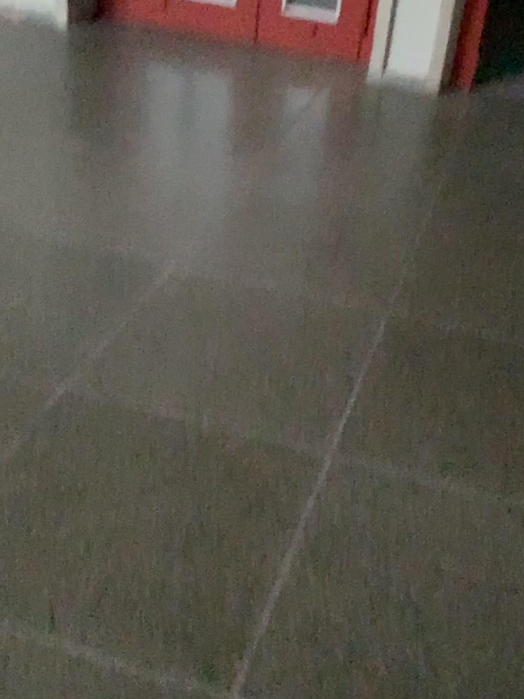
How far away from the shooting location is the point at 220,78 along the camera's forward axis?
4.38 meters

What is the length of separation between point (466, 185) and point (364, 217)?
538 millimetres

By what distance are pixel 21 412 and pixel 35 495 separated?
0.93 ft

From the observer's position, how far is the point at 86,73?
425 cm

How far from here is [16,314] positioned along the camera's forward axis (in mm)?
2617

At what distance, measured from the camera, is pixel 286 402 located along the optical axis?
7.88ft

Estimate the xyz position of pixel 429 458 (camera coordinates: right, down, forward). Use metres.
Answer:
(0.39, 0.25, 2.28)

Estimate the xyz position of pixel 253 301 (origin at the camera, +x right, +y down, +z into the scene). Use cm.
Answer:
(-2, -14, 277)

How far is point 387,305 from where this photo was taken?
111 inches

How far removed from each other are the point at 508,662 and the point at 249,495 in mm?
626

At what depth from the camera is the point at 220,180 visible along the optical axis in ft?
11.2

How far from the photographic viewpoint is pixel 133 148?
3.60 meters

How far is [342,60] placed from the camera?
476cm

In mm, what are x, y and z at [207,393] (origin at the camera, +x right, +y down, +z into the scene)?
(-133, 107, 2405)

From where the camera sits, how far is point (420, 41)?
439 centimetres
